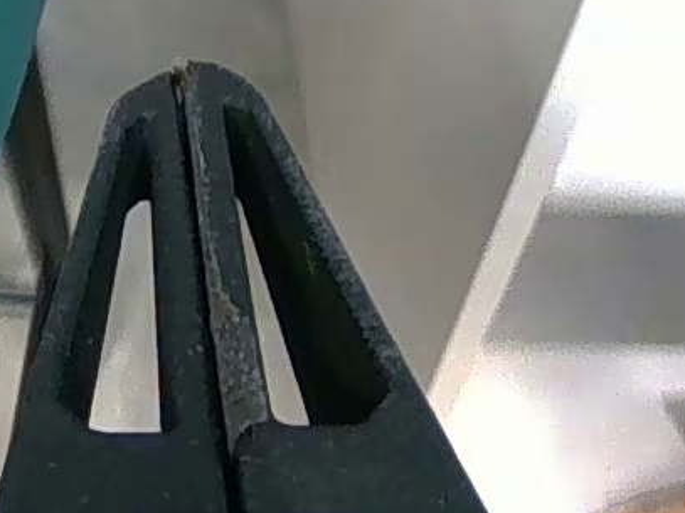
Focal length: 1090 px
- Let me know the depth of the surface at [468, 354]. (in millimetres) Roughly is fine. Return JSON.
- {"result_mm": 647}
- Say which is more distant from the camera: the surface at [381, 96] or the surface at [345, 15]. Return JSON.
- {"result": "surface at [345, 15]"}
- Ranking the surface at [441, 384] and the surface at [542, 179] by distance from the camera, which comes out farther? Return JSON.
- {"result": "surface at [441, 384]"}
- What distance separates the surface at [473, 387] from the surface at [576, 453]? (in millimetres) Roughly is fine. Return JSON.
- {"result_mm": 84}
- Need depth of the surface at [473, 387] from the camera. (in millimetres) Roughly is fine. Return JSON.
- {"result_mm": 888}
- What is the depth value of the surface at [576, 453]? (in millimetres) Roughly is fine. Return JSON.
- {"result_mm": 865}
